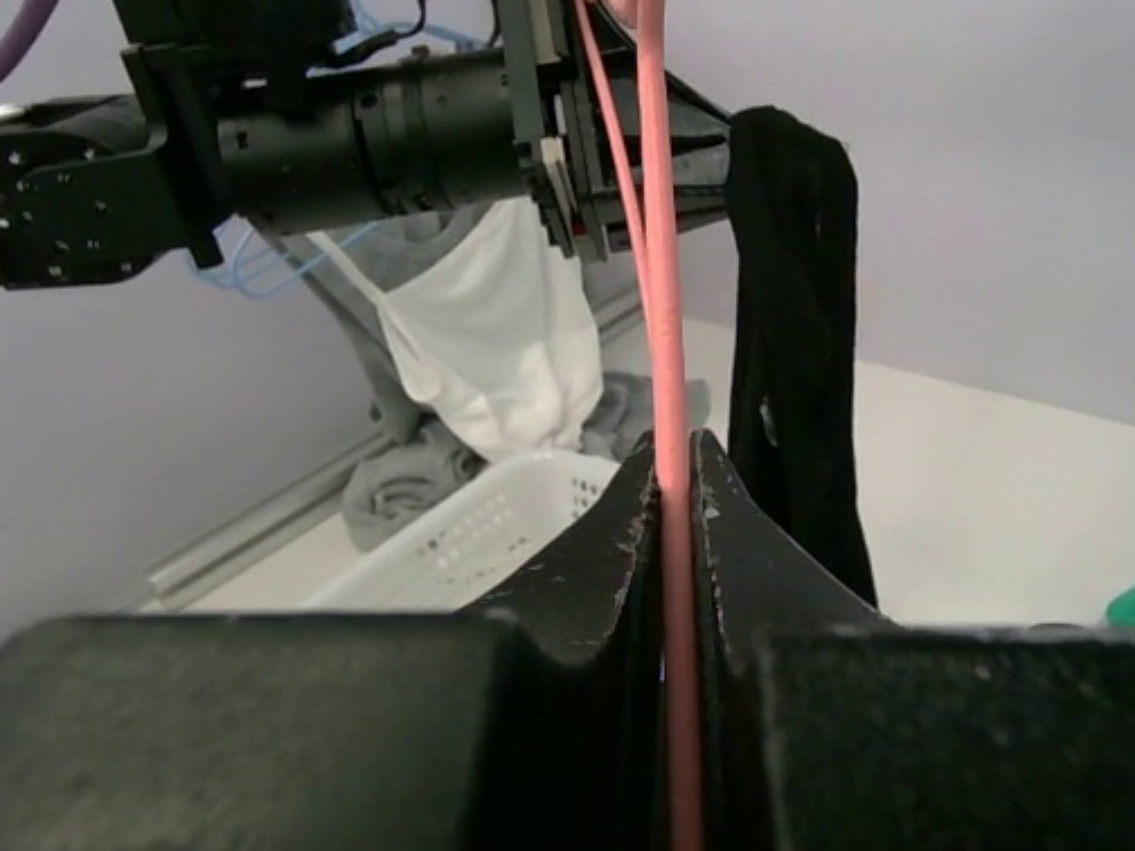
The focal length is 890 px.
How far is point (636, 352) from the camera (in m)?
1.018
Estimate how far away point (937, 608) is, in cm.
61.6
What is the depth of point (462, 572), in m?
0.637
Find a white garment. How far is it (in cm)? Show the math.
Pixel: (492, 341)
Endpoints: (448, 252), (483, 456)
Size in the image = √((483 - 448)² + (456 - 252)²) = 207 px
Real size ≈ 17.5 cm
Distance from the camera = focal length · real size / size in the image = 890 · 17.5 / 207 = 75.2 cm
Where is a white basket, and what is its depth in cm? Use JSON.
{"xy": [471, 543], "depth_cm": 64.3}
